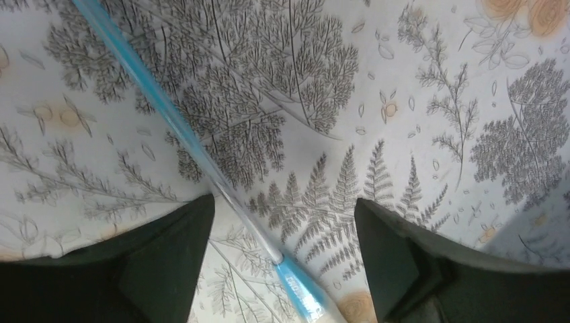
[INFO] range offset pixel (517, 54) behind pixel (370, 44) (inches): 1.2
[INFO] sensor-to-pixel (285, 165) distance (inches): 6.3
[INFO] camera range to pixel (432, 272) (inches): 2.7
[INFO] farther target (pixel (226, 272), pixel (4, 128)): pixel (226, 272)
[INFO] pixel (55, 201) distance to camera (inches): 5.1
